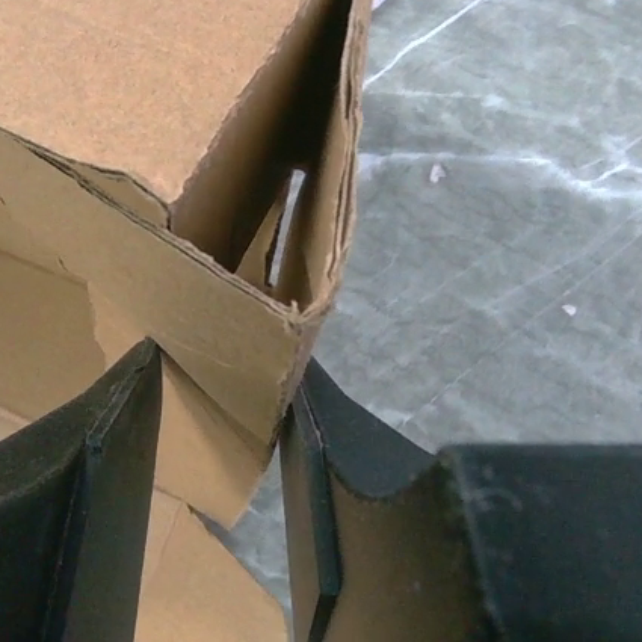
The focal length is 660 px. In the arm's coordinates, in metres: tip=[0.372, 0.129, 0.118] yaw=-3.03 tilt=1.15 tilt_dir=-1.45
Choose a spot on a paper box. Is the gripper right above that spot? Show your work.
Paper box: pixel (46, 166)
Where the gripper would land: (222, 358)
Offset right in the image ≈ -0.027 m
Offset up in the image ≈ 0.025 m
Image right, in the arm's axes = (cos(yaw), sin(yaw)) = (cos(-3.03), sin(-3.03)) = (-0.994, -0.111)
Image up, in the arm's axes = (-sin(yaw), cos(yaw)) = (0.111, -0.994)
Move = offset right × image right + offset up × image up = -0.027 × (-0.994, -0.111) + 0.025 × (0.111, -0.994) = (0.030, -0.022) m
New position = tip + move = (0.372, 0.129) + (0.030, -0.022) = (0.402, 0.107) m
Length of the move = √(0.030² + (-0.022)²) = 0.037 m
Lined up (within 0.02 m)? 0.037 ≥ 0.02, so no
